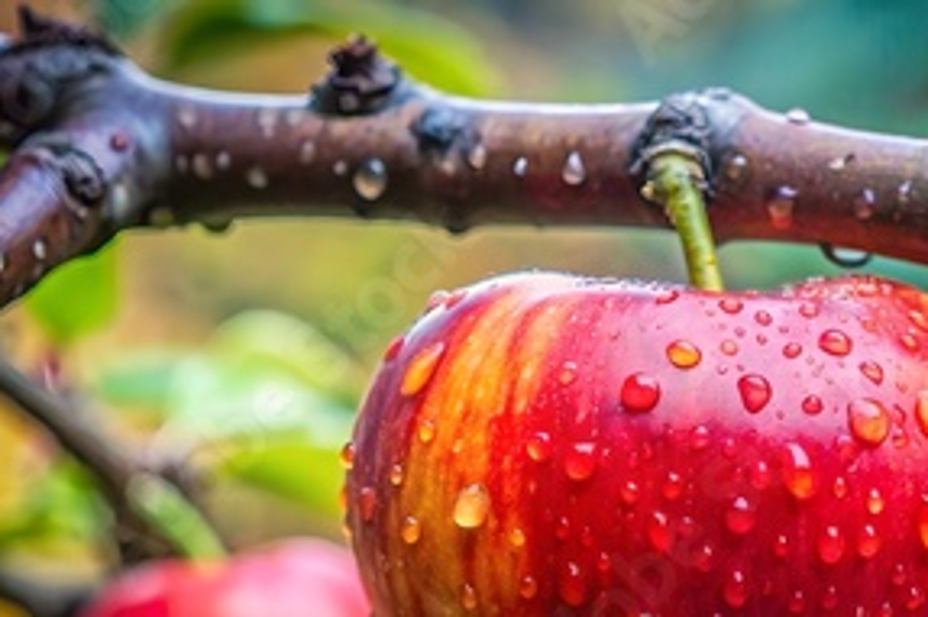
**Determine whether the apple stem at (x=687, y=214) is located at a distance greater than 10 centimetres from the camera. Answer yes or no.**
Yes

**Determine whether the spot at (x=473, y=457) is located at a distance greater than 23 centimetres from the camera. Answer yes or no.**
Yes

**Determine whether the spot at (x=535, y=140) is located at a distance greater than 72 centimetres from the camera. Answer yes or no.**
No

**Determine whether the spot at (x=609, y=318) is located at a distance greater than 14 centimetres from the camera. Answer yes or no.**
Yes

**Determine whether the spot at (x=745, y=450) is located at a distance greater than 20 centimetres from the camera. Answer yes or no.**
Yes

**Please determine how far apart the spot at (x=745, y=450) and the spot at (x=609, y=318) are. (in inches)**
Around 1 inch

